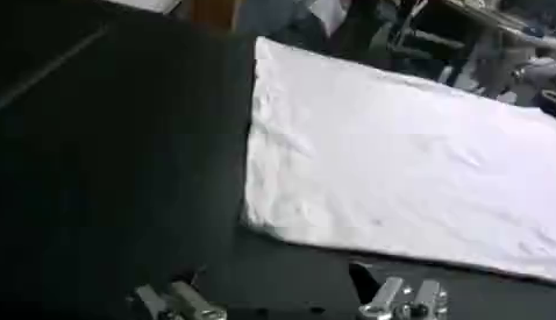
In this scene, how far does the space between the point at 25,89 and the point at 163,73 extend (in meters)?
0.168

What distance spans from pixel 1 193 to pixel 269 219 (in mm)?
205

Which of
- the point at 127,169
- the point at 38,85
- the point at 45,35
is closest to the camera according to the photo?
the point at 127,169

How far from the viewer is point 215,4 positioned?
1.248 metres

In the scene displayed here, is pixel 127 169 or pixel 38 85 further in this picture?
pixel 38 85

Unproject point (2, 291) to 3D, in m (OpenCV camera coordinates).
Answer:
(-0.159, 0.076, 0.209)

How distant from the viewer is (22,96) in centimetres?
37.9

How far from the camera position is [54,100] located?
1.277 feet

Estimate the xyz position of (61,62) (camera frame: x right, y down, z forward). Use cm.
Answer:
(-26.3, -11.8, 45.9)

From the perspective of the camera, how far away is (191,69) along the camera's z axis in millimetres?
544

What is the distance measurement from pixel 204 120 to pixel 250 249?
0.651ft

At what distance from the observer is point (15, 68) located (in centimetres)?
41.8

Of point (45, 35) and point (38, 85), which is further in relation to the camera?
point (45, 35)

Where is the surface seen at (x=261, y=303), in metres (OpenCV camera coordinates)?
(-0.012, 0.098, 0.257)

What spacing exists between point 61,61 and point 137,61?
9.5 centimetres

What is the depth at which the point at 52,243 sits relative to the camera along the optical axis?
247 millimetres

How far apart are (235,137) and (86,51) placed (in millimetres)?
247

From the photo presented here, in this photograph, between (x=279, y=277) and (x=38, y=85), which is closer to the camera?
(x=279, y=277)

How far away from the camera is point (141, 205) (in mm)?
306

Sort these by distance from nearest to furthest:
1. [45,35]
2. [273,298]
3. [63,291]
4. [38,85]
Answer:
[63,291]
[273,298]
[38,85]
[45,35]

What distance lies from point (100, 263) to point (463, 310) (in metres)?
0.279

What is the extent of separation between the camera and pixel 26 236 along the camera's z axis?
245 millimetres

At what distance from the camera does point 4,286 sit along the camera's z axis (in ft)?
0.696
